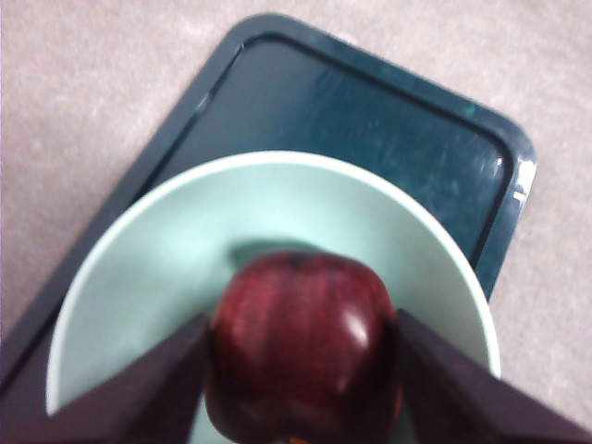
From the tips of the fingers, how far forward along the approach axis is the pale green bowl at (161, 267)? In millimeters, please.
31
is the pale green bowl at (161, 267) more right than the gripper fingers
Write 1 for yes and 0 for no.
0
